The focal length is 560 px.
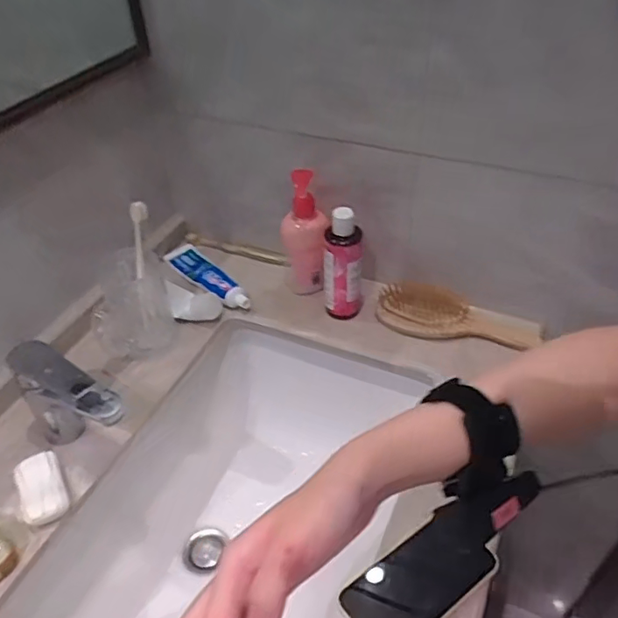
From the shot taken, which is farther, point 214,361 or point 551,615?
point 551,615

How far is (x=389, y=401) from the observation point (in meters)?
0.79

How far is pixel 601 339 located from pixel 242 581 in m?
0.27

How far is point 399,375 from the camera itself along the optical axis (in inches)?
30.17

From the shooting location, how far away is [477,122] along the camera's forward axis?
60.7cm

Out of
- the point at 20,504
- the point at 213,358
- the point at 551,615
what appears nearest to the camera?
the point at 20,504

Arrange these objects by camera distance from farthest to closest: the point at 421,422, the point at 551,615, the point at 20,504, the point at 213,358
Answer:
the point at 551,615 → the point at 213,358 → the point at 20,504 → the point at 421,422

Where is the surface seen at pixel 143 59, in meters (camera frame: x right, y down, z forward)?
(-0.225, -0.340, 0.767)

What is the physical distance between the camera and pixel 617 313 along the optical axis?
2.402 feet

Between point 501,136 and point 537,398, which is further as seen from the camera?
point 501,136

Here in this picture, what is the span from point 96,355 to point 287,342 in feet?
0.85

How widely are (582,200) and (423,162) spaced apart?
0.617 ft

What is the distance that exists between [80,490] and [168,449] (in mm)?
200

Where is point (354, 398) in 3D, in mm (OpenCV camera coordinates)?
(66, 131, 822)

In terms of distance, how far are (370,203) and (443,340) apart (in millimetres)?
212

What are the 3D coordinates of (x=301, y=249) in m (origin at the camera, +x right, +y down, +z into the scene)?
(-0.011, -0.087, 0.820)

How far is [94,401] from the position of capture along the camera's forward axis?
22.92 inches

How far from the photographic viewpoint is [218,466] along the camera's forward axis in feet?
2.70

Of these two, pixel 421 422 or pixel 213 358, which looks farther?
pixel 213 358

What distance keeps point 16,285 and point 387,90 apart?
51.3 centimetres

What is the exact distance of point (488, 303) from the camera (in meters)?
0.77

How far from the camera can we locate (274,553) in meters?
0.27

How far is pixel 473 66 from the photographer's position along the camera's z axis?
30.69 inches
